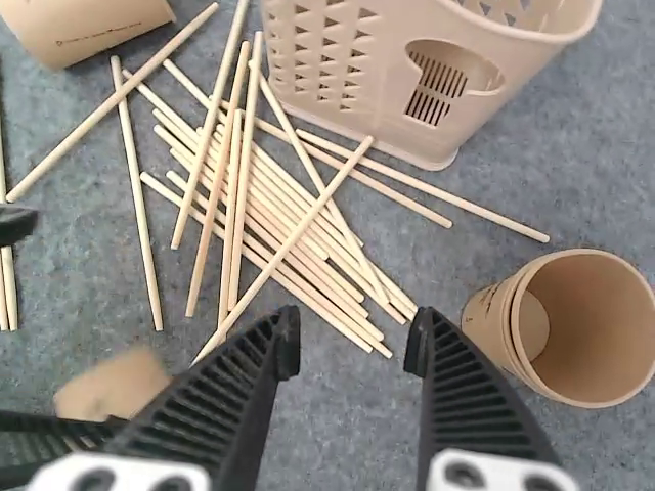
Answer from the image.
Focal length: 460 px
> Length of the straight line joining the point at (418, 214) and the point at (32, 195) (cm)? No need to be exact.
26
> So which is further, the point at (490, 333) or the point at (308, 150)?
point at (308, 150)
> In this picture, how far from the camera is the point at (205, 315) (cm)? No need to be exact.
30
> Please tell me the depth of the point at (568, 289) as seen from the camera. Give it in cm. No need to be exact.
27
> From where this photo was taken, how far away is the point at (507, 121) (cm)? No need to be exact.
35
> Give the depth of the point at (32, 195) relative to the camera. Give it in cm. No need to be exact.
30
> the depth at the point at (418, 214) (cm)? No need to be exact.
33
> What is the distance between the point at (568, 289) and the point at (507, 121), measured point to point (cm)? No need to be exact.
14
